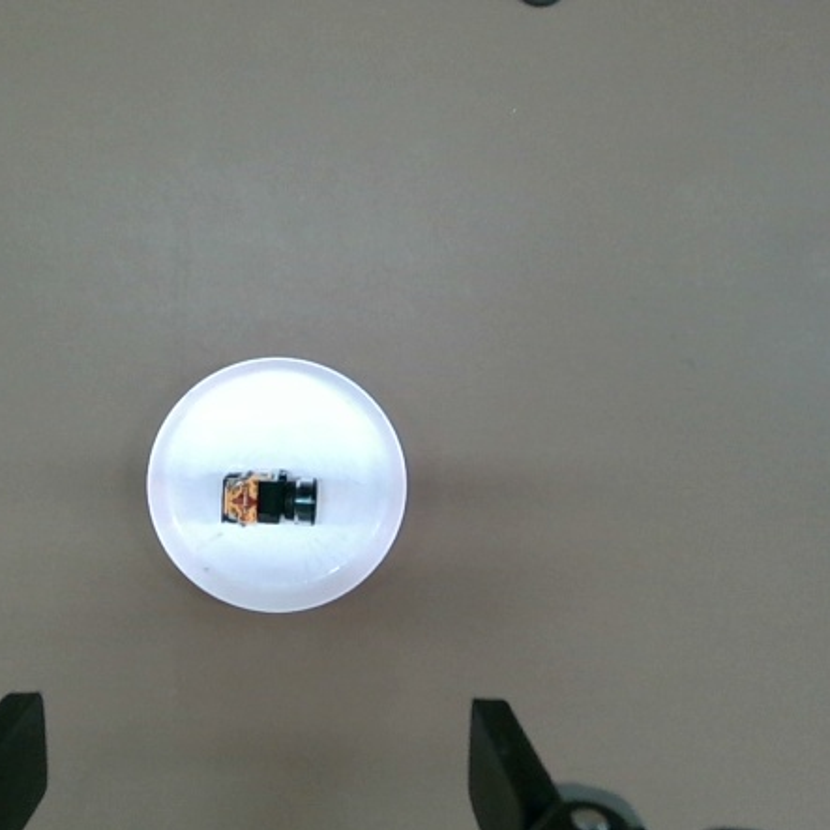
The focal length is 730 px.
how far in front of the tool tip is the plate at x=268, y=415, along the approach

369 mm

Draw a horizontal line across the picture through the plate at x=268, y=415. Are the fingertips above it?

no

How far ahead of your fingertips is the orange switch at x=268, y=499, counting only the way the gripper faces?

343 mm

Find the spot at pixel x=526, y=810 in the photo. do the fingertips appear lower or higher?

higher

